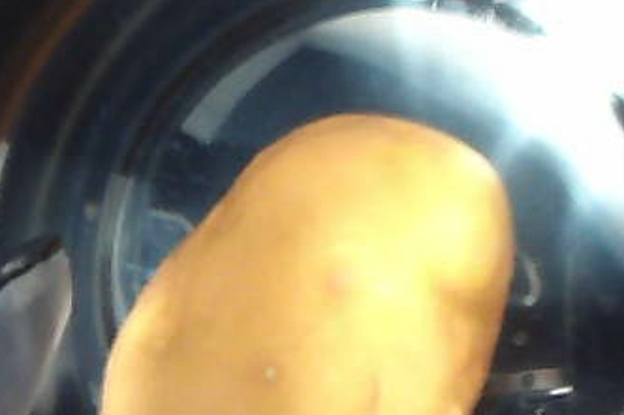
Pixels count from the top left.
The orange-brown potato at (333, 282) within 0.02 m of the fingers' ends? yes
